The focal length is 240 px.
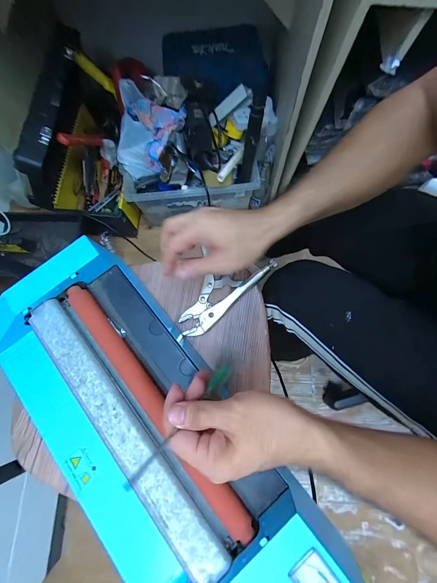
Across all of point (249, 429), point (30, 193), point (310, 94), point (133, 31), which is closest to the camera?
point (249, 429)

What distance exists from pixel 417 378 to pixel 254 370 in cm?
21.5

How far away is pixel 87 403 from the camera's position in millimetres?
270

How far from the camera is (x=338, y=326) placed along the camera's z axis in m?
0.36

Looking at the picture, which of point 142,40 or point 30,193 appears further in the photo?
point 142,40

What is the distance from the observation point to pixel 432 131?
0.24m

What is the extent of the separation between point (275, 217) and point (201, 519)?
1.031 ft

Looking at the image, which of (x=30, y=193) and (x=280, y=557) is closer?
(x=280, y=557)

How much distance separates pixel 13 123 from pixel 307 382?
4.540 feet

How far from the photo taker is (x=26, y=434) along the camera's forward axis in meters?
0.36

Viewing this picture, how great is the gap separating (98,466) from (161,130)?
72.9 centimetres

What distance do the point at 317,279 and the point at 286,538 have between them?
0.31 metres

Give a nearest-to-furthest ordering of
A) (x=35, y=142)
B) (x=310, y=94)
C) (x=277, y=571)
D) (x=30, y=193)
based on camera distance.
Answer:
(x=277, y=571), (x=310, y=94), (x=35, y=142), (x=30, y=193)

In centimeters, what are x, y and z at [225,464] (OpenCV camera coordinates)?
(0.5, 12.7, 17.8)

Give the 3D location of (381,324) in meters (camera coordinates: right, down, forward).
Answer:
(0.240, 0.049, 0.356)

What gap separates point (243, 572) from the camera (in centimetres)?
21.7

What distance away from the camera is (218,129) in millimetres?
734

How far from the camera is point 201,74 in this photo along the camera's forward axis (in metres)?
0.80

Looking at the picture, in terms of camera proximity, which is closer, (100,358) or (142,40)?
(100,358)

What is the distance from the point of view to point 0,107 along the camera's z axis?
848mm

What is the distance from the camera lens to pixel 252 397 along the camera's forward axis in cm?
19.8

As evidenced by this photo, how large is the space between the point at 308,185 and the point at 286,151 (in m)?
0.47

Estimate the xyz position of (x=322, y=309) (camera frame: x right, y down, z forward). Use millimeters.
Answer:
(157, 28, 367)
